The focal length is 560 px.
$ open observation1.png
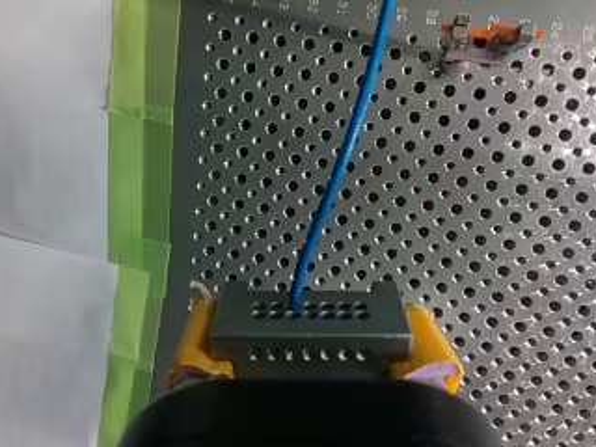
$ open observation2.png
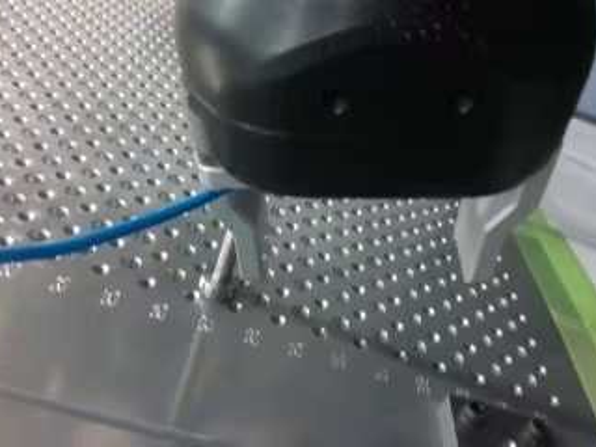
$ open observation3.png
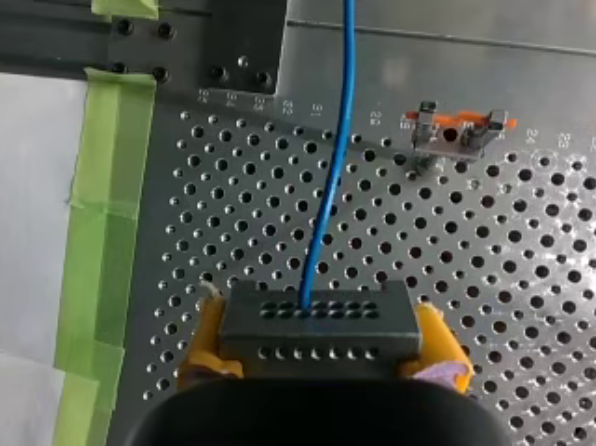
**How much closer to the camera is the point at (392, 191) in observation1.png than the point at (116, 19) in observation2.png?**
99 mm.

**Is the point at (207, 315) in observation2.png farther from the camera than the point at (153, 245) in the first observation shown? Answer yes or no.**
No.

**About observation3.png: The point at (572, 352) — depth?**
357 mm.

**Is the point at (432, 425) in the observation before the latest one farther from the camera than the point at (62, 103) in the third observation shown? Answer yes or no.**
No.

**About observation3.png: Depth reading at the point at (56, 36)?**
414 mm.

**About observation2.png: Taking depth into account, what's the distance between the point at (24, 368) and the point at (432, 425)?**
157 mm.

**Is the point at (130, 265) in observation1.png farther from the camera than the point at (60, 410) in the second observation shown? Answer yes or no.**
Yes.

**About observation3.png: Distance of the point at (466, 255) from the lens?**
366 mm.

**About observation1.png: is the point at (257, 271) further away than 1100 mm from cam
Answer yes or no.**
No.

